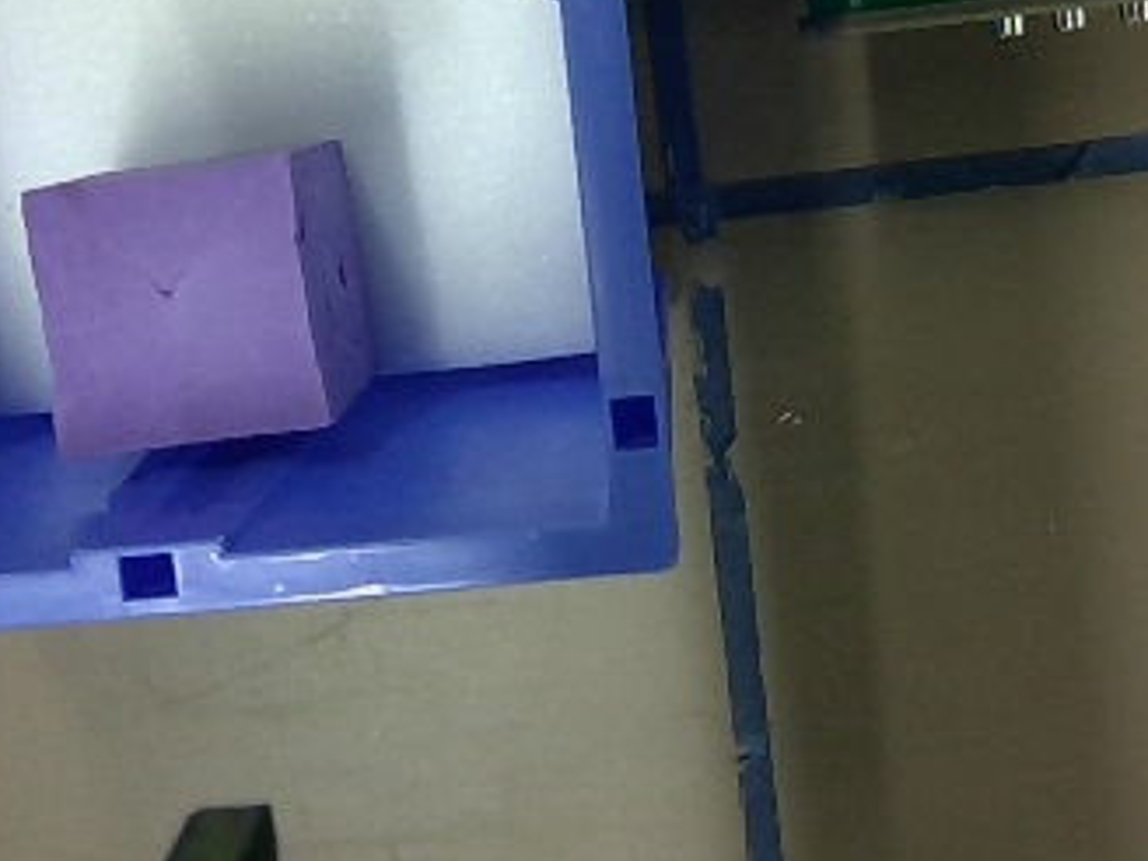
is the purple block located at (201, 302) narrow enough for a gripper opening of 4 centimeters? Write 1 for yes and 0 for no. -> 0
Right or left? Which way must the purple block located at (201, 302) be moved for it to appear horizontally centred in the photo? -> Right.
